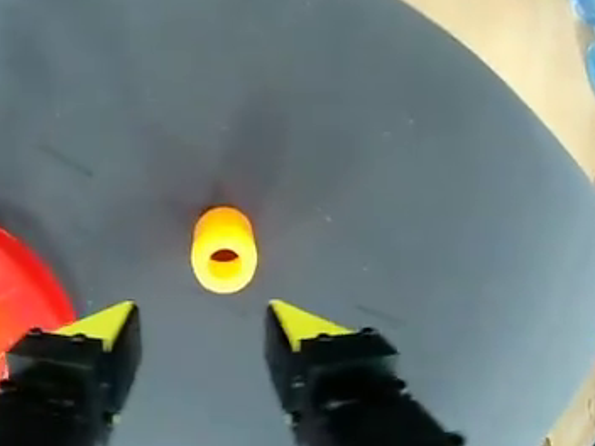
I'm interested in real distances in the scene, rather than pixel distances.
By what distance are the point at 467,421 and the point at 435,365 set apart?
0.352 feet

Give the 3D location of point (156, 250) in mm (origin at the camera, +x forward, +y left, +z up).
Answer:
(196, 81, -17)

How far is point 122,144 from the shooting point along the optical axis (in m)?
0.181

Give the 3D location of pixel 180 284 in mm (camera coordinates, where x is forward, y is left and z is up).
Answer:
(203, 68, -38)

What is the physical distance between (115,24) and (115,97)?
47 millimetres

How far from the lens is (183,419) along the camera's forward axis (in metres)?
0.221

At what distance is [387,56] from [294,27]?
62 mm

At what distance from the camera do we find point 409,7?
202 mm

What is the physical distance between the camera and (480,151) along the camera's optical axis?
9.06 inches

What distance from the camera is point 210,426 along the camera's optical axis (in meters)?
0.227

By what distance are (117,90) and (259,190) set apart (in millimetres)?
101

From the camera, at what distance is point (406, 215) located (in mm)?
225

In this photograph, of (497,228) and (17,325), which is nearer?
(17,325)

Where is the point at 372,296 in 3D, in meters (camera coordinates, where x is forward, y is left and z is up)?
(0.230, -0.051, -0.048)

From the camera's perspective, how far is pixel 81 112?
0.172 meters

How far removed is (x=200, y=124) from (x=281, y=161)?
0.051 metres

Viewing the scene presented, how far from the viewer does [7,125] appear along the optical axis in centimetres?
16.2

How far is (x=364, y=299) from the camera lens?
0.751 feet

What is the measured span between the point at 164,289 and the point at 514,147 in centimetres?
26.9

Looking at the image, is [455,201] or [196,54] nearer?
[196,54]

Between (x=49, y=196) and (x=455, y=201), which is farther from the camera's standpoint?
(x=455, y=201)
